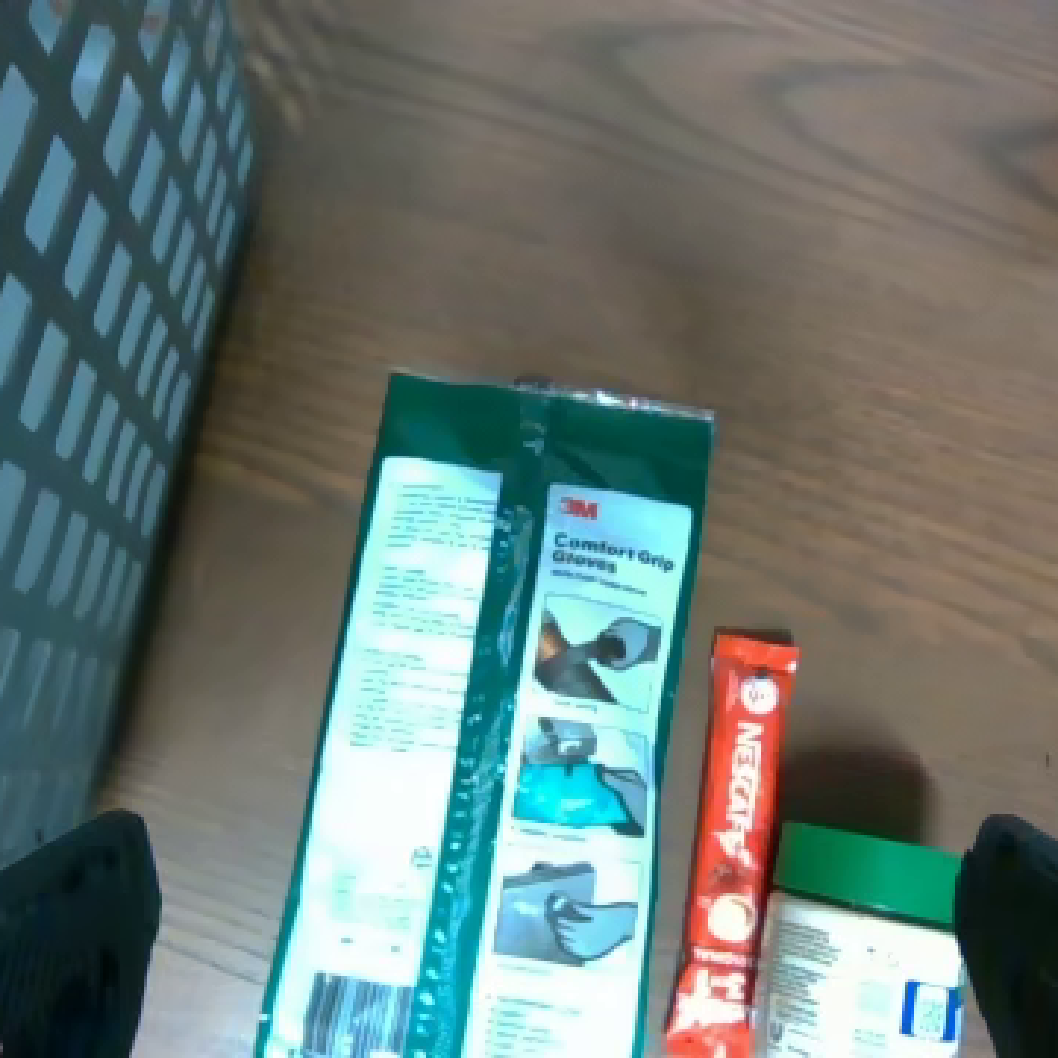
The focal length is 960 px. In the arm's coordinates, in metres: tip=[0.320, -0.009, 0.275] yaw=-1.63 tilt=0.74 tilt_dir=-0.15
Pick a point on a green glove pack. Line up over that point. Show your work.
Green glove pack: at (498, 733)
Spot straight below the gripper: (488, 821)
Offset right in the picture ≈ 0.003 m
Offset up in the picture ≈ 0.032 m
Picture right, in the arm's axes = (cos(yaw), sin(yaw)) = (cos(-1.63), sin(-1.63)) = (-0.059, -0.998)
Picture up, in the arm's axes = (-sin(yaw), cos(yaw)) = (0.998, -0.059)
Move = offset right × picture right + offset up × picture up = 0.003 × (-0.059, -0.998) + 0.032 × (0.998, -0.059) = (0.032, -0.005) m
New position = tip + move = (0.320, -0.009) + (0.032, -0.005) = (0.352, -0.014) m
Distance to move = √(0.032² + (-0.005)²) = 0.032 m
Already lined up (within 0.02 m)? 0.032 ≥ 0.02, so no
